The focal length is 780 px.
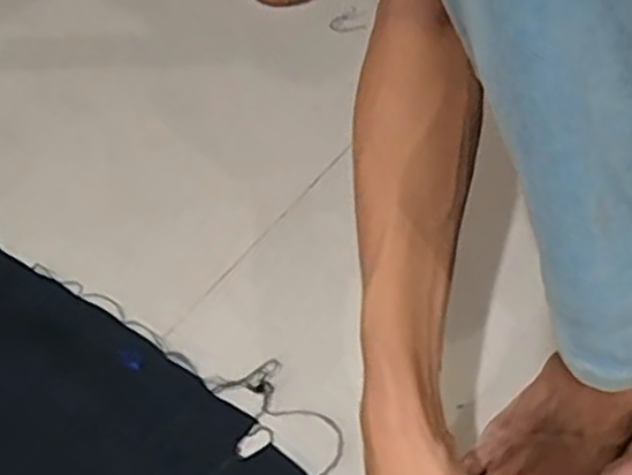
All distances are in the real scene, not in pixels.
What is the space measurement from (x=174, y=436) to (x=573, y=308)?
0.985 feet

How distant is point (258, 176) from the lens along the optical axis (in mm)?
679

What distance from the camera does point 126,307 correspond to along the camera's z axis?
23.48 inches

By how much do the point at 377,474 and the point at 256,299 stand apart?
8.88 inches

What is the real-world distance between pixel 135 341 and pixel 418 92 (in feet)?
0.922

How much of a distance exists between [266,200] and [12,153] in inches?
10.30

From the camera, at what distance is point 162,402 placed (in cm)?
54.1

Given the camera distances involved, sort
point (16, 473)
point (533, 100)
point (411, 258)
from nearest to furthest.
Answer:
point (533, 100) → point (411, 258) → point (16, 473)

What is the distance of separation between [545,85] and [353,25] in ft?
1.735

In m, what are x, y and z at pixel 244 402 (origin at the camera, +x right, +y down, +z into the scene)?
(-0.046, 0.111, 0.530)

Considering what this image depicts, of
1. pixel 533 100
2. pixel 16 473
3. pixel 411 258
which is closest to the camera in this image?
pixel 533 100

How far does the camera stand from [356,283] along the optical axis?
56.0cm

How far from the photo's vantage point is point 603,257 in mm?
306

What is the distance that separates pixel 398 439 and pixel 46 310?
33.0 centimetres

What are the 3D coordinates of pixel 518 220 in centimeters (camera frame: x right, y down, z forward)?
(15.4, -1.3, 58.0)

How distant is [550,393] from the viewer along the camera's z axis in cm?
44.8

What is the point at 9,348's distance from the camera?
1.896 ft

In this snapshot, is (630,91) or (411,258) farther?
(411,258)

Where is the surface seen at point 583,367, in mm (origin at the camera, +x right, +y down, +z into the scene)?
(131, 63, 367)

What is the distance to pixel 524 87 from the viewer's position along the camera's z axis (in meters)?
0.250

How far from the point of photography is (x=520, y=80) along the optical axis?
9.82 inches

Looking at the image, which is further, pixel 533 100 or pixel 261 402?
pixel 261 402

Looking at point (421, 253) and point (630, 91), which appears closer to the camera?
point (630, 91)
